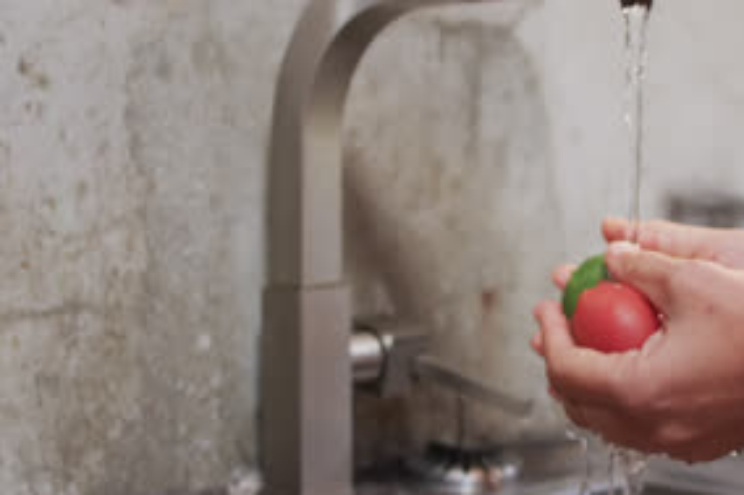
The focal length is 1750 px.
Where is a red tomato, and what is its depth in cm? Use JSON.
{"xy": [614, 318], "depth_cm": 83.1}
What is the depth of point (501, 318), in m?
1.230
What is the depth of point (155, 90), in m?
0.979
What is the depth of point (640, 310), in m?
0.832
